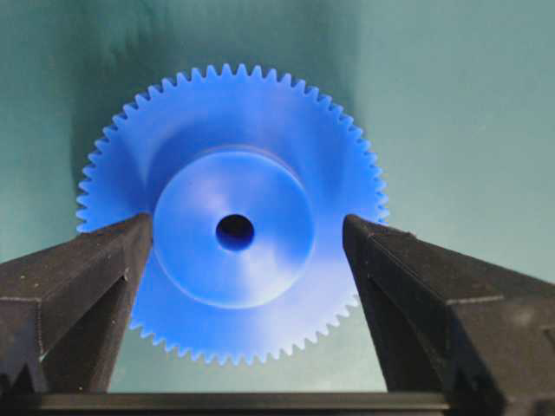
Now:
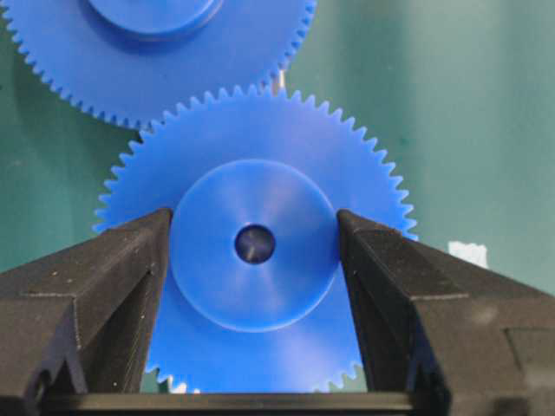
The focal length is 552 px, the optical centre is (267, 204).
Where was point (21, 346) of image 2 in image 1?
on the gripper
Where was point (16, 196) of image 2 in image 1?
out of view
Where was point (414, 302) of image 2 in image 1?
on the gripper
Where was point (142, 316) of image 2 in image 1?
moved
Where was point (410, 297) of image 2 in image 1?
on the gripper
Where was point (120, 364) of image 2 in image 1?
on the gripper
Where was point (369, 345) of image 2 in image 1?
on the gripper
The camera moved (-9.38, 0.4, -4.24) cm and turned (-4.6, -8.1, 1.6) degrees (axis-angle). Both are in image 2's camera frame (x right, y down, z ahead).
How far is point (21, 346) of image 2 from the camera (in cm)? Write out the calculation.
In image 1: it moves with the camera, so can't triangulate
Depth by eye ≈ 8.7 cm
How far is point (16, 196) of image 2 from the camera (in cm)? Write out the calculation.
In image 1: out of view, so can't triangulate
Depth by eye ≈ 24.8 cm
